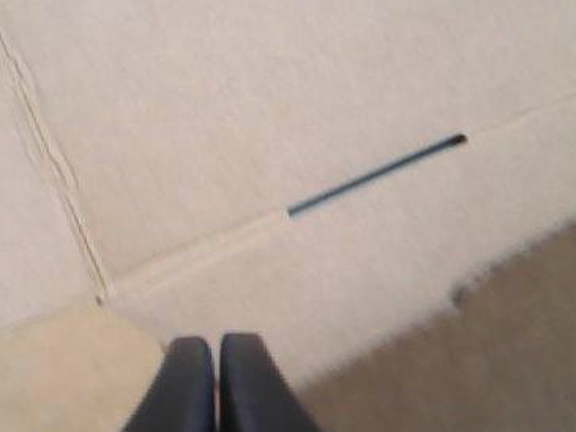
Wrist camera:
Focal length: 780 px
How far does the pressed score lines at 19,85 lie from the point of view of this shot? Answer in a sentence. I'd estimate 0.237m.
The spot at pixel 384,216 and the pressed score lines at 19,85: distance? Tell me briefly. approx 0.120m
The spot at pixel 278,112 is how far from the camera? Tell me briefly. Maybe 0.244m.
Estimate the distance between the camera and the spot at pixel 215,242. Tell me briefly. Approximately 0.230m.
